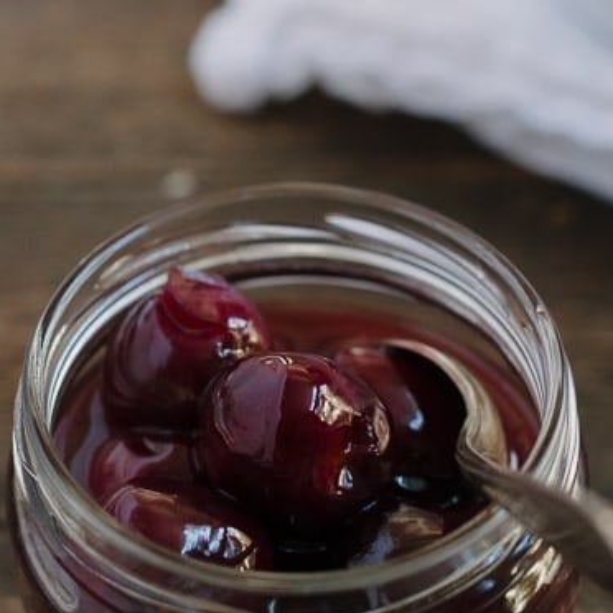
(1) Please work out how wide the fresh cherry at (295, 440) is. Tell me briefly.
Solution: The fresh cherry at (295, 440) is roughly 2.4 cm across.
(2) How far away from the viewer does the jar rim sit? Tell me briefly.
Solution: The depth of the jar rim is 27.6 cm.
(3) What distance separates the fresh cherry at (295, 440) from the jar rim at (290, 585)? Tell me briefly.
Solution: The distance from the fresh cherry at (295, 440) to the jar rim at (290, 585) is 1.9 cm.
